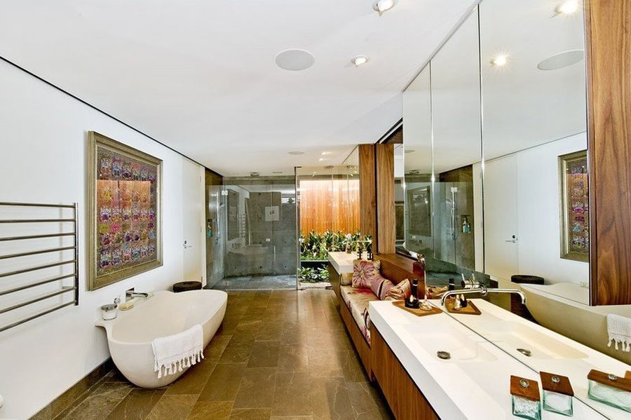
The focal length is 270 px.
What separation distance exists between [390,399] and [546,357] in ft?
3.44

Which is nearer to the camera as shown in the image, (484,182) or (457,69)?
(484,182)

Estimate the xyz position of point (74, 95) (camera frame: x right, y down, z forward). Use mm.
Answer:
(-2020, -965, 2293)

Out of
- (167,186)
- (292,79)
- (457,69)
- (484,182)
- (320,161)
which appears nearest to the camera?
(484,182)

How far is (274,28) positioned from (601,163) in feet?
5.13

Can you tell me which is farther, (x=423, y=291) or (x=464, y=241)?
(x=423, y=291)

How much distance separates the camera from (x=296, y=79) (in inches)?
82.8

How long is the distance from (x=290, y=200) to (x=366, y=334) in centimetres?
460

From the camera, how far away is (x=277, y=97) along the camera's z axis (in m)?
2.43

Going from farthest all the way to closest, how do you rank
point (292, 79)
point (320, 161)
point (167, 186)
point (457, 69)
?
point (320, 161) → point (167, 186) → point (292, 79) → point (457, 69)

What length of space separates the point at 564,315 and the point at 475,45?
4.48ft

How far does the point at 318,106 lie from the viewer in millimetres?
2670

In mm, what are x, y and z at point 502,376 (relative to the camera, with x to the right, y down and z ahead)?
(809, 720, 1184)

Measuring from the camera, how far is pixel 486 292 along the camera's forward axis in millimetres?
1471

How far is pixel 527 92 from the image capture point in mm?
1115

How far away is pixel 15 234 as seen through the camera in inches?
74.2

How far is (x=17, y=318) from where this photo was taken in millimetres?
1865

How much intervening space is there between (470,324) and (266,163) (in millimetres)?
4603

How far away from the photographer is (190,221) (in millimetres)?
5000

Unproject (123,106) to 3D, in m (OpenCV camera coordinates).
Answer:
(-1.80, -0.97, 2.55)

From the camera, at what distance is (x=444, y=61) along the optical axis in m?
1.75

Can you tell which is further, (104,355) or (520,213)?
(104,355)

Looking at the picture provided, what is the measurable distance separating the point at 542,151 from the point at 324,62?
1389 mm
